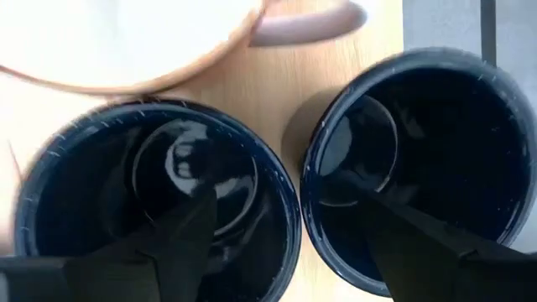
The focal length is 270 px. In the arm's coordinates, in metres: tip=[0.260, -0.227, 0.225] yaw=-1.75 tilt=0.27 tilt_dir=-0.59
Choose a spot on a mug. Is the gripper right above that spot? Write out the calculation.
Mug: at (131, 46)
Spot straight below the gripper: (293, 199)
Offset right in the picture ~ -0.047 m
Offset up in the picture ~ 0.047 m
Picture right, in the arm's axes = (cos(yaw), sin(yaw)) = (cos(-1.75), sin(-1.75)) = (-0.178, -0.984)
Picture up, in the arm's axes = (-sin(yaw), cos(yaw)) = (0.984, -0.178)
Move = offset right * picture right + offset up * picture up = -0.047 * (-0.178, -0.984) + 0.047 * (0.984, -0.178) = (0.055, 0.038) m
Target = tip + move = (0.260, -0.227) + (0.055, 0.038) = (0.315, -0.189) m
Distance to move = sqrt(0.055**2 + 0.038**2) = 0.067 m
Lined up (within 0.02 m)? 0.067 >= 0.02, so no
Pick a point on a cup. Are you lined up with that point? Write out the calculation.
Cup: at (122, 164)
Spot straight below the gripper: (293, 199)
Offset right in the picture ~ -0.091 m
Offset up in the picture ~ 0.005 m
Picture right, in the arm's axes = (cos(yaw), sin(yaw)) = (cos(-1.75), sin(-1.75)) = (-0.178, -0.984)
Picture up, in the arm's axes = (-sin(yaw), cos(yaw)) = (0.984, -0.178)
Move = offset right * picture right + offset up * picture up = -0.091 * (-0.178, -0.984) + 0.005 * (0.984, -0.178) = (0.021, 0.089) m
Target = tip + move = (0.260, -0.227) + (0.021, 0.089) = (0.281, -0.138) m
Distance to move = sqrt(0.021**2 + 0.089**2) = 0.091 m
Lined up (within 0.02 m)? 0.091 >= 0.02, so no
